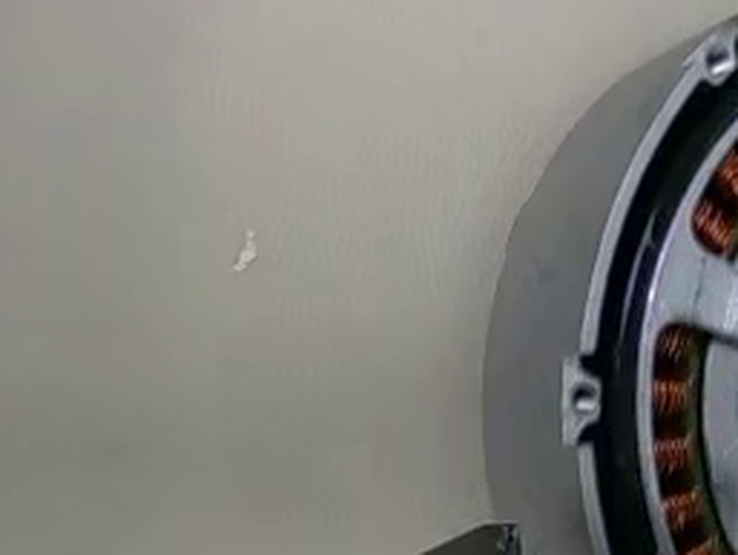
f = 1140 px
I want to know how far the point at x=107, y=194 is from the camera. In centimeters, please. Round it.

roughly 12 cm

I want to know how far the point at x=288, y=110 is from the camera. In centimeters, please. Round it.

roughly 12 cm

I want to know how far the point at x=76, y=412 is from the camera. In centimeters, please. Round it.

roughly 12 cm

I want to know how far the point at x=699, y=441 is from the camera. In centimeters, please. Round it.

roughly 12 cm

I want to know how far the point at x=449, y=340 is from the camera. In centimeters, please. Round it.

roughly 13 cm

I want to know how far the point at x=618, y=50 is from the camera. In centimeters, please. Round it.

roughly 14 cm

